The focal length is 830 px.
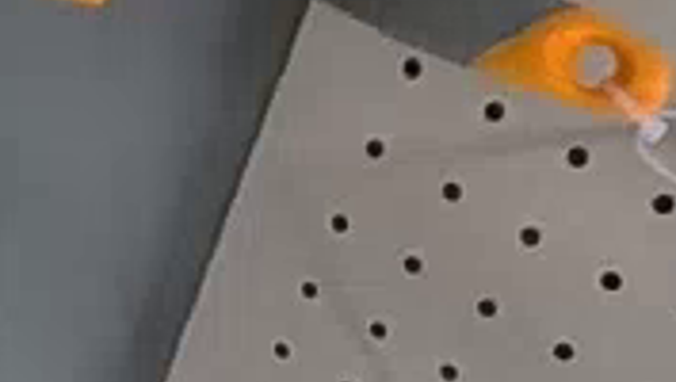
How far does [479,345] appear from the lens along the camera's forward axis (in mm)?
279

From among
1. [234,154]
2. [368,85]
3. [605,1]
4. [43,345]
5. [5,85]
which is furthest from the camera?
[43,345]

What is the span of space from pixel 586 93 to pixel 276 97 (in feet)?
0.41

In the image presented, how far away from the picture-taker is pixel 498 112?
0.26m

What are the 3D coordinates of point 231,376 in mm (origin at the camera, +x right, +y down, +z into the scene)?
(-42, 73, 320)

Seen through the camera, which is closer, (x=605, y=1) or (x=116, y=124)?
(x=605, y=1)

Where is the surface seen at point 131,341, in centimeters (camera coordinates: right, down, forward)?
(-9.3, 6.9, 36.9)

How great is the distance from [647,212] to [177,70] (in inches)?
7.09

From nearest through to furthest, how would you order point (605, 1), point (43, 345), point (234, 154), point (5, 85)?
point (605, 1) → point (234, 154) → point (5, 85) → point (43, 345)

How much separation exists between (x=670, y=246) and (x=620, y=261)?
1.5 centimetres

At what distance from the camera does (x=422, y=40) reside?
0.19 m

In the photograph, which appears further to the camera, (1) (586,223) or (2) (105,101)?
(2) (105,101)

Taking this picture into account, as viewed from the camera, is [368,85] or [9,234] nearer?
[368,85]

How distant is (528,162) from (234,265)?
114mm

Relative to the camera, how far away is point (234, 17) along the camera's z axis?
312 millimetres

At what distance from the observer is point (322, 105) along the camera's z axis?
0.28 m

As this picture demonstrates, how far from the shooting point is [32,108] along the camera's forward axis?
0.36 metres

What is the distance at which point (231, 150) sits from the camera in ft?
1.07

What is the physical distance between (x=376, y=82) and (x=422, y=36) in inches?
3.02

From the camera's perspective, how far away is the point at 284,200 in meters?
0.29

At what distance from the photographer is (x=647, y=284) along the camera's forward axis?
25.3 centimetres

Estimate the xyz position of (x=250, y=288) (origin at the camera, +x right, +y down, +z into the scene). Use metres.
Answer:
(-0.033, 0.037, 0.306)

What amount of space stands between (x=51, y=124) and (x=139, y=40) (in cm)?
5.9
